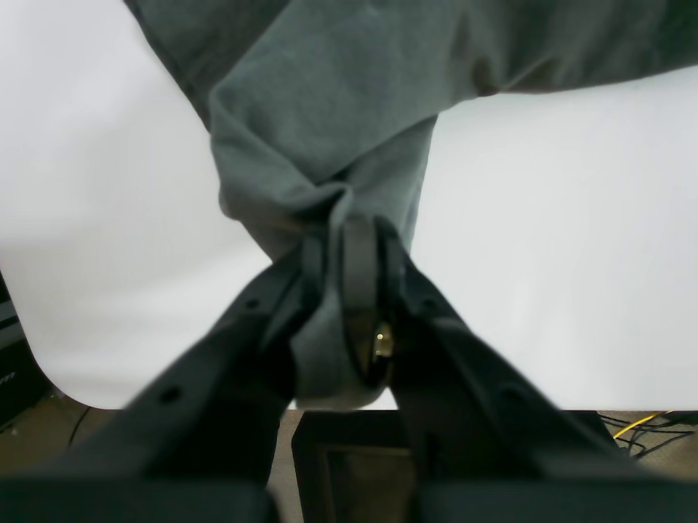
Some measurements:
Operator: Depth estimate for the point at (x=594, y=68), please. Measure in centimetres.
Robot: 16.0 cm.
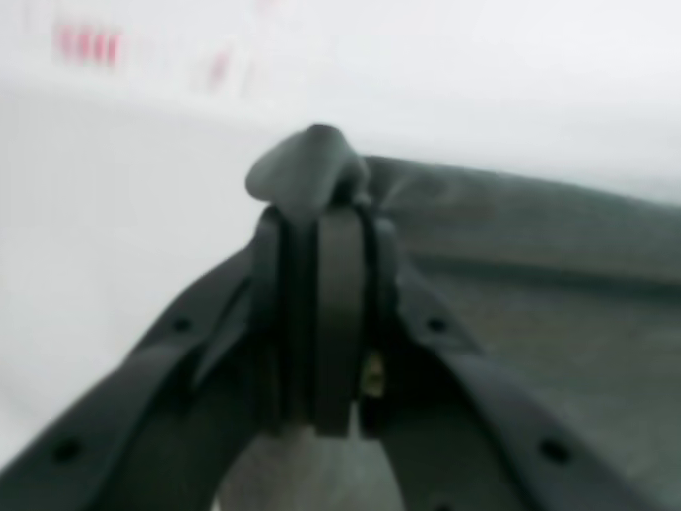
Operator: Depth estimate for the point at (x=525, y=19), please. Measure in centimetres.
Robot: 22.2 cm.
